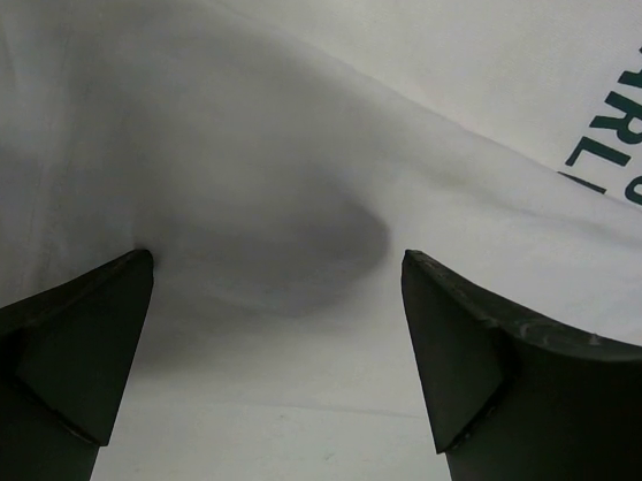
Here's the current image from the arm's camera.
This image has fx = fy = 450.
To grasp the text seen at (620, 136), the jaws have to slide right.
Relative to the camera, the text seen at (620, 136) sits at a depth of 16cm.
